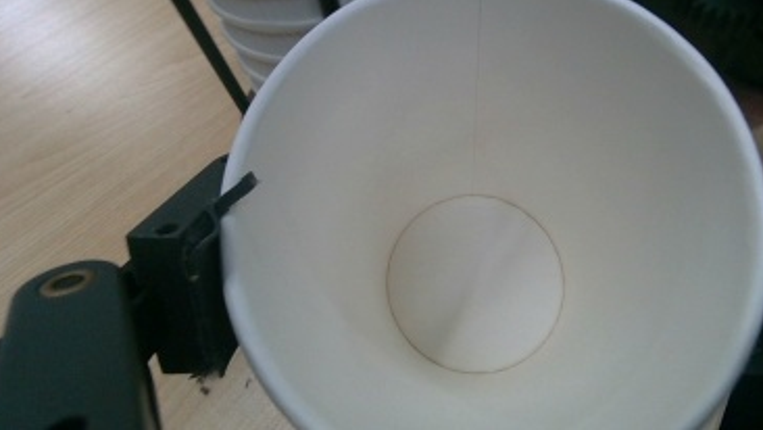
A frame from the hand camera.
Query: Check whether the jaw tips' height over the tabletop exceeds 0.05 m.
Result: yes
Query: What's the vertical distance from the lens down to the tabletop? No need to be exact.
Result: It's 0.19 m up.
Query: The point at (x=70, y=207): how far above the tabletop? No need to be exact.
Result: It's 0.00 m up.
